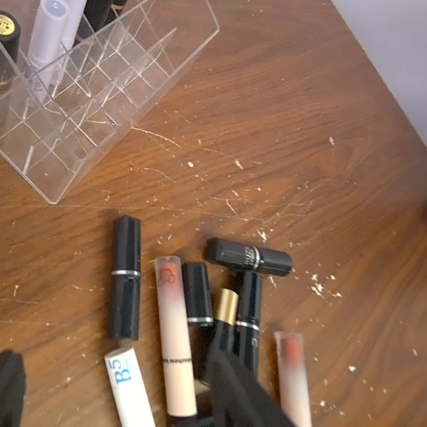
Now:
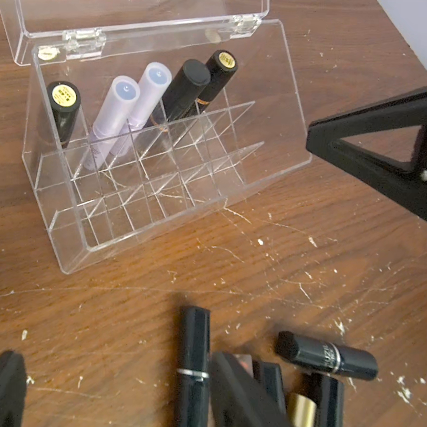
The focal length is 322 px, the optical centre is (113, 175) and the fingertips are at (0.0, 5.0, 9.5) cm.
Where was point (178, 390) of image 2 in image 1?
[113, 290]
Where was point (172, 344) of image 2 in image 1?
[107, 253]
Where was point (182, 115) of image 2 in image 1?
[104, 22]
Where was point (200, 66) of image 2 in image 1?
out of view
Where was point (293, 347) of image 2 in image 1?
[217, 249]
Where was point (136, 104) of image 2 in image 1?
[66, 20]
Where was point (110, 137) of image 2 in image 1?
[50, 62]
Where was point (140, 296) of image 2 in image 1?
[74, 213]
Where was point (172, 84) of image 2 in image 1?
out of view
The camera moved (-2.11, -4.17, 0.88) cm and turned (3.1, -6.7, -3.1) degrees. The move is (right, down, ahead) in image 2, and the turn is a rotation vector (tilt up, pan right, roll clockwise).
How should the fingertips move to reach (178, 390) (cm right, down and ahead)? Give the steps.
Same point in image 1: (113, 290)
Lens distortion: small, but non-square pixels can throw off triangulation
Depth ≈ 20.0 cm
Right of the camera ≈ 4.0 cm
Down from the camera ≈ 12.4 cm
Offset = (right, down, depth) - fingertips = (4.0, 12.4, 20.0) - (0.0, 5.0, 9.5) = (4.0, 7.4, 10.5) cm
Between the fingers? no
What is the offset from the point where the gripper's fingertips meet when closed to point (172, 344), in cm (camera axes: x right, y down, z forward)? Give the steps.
Same point in image 1: (107, 253)
Lens distortion: small, but non-square pixels can throw off triangulation
Depth ≈ 22.1 cm
Right of the camera ≈ 4.1 cm
Down from the camera ≈ 10.8 cm
Offset = (right, down, depth) - fingertips = (4.1, 10.8, 22.1) - (0.0, 5.0, 9.5) = (4.1, 5.8, 12.6) cm
Between the fingers? no
